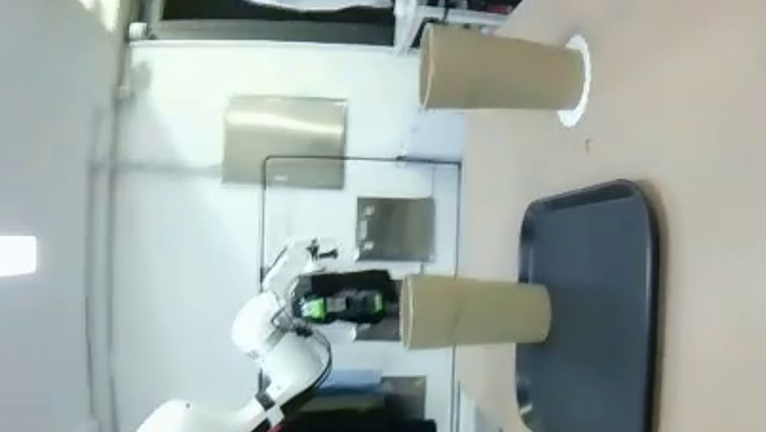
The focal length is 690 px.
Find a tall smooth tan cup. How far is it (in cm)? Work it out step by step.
Position in the image: (445, 311)
Edges: (475, 280), (475, 343)
Size in the image = 343 - 280 = 63 px
True size ≈ 6.7 cm
Distance = focal length * true size / size in the image = 690 * 6.7 / 63 = 73.4 cm
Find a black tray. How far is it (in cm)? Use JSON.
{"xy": [590, 240], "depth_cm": 64.1}
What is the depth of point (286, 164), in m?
4.265
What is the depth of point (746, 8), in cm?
38.5
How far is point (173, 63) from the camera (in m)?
4.129
